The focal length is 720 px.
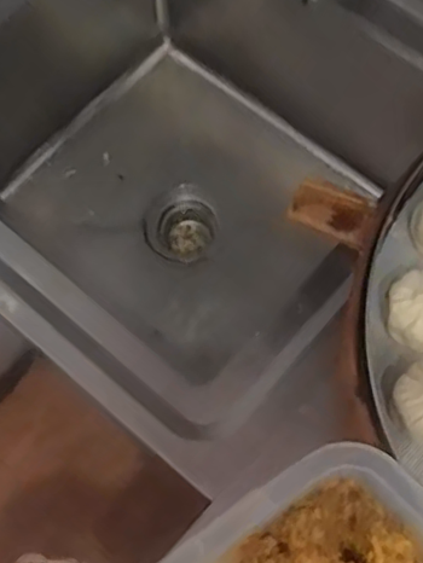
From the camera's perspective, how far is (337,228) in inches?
24.60

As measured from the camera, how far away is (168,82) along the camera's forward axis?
3.569 feet

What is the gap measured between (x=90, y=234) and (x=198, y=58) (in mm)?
317

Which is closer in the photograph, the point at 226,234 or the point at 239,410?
the point at 239,410

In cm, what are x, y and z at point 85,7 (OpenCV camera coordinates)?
(-15.2, -32.3, 91.5)

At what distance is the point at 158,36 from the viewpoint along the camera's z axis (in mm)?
1083

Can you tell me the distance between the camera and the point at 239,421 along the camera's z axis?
2.116 ft

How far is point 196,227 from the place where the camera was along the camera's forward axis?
3.414 ft

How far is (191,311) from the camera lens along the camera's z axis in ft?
3.149

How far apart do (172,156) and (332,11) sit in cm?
29.5

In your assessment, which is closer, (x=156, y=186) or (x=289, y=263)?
(x=289, y=263)

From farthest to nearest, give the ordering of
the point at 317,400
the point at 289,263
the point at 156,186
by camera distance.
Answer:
the point at 156,186 → the point at 289,263 → the point at 317,400

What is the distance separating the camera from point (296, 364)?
0.653m

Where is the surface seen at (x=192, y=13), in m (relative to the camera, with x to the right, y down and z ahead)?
(-0.027, -0.375, 1.087)

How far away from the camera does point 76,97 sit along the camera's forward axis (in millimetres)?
1017

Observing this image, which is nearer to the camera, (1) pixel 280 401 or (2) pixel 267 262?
(1) pixel 280 401

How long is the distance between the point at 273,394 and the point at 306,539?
19.3 centimetres

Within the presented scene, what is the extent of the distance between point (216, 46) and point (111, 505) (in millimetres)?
872

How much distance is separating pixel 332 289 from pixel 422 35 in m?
0.399

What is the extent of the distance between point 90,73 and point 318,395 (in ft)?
1.955

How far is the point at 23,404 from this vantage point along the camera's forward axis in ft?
4.780

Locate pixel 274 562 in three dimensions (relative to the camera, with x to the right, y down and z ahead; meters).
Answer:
(0.043, 0.192, 0.469)

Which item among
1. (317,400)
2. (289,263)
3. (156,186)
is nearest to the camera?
(317,400)
